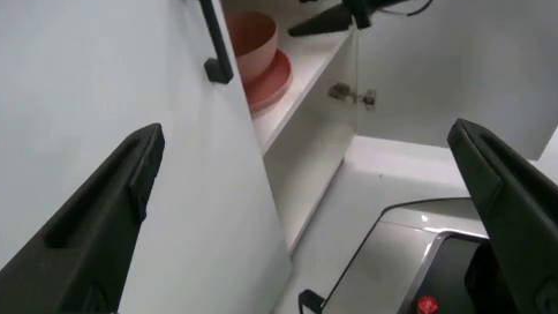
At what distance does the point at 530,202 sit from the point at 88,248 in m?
0.10

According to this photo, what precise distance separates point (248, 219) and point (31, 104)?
301 millimetres

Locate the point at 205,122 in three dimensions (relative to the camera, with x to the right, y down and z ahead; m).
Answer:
(-0.065, -0.030, 0.337)

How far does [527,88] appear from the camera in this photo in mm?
681

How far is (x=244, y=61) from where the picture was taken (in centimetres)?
52.9

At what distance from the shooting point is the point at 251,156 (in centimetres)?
44.1

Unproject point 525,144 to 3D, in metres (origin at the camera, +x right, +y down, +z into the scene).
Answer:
(0.509, -0.025, 0.773)

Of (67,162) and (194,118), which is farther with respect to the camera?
(194,118)

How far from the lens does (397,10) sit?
2.146 ft

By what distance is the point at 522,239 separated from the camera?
9.3 centimetres

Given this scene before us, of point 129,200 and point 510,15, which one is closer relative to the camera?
point 129,200

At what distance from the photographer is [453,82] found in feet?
2.35

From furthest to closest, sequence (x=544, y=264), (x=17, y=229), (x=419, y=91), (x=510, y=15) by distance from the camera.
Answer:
(x=419, y=91) > (x=510, y=15) > (x=17, y=229) > (x=544, y=264)

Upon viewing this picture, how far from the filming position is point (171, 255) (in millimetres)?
338

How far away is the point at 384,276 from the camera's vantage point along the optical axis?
1.789 ft

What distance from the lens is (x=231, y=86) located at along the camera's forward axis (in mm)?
367

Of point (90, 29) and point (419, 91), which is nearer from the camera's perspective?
point (90, 29)

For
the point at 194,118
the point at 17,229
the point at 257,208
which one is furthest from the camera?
the point at 257,208

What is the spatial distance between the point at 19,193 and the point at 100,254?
159 mm

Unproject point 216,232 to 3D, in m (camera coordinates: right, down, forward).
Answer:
(-0.066, 0.079, 0.396)

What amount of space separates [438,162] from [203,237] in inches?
29.29

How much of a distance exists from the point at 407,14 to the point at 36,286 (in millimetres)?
692

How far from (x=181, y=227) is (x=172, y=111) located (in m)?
0.11
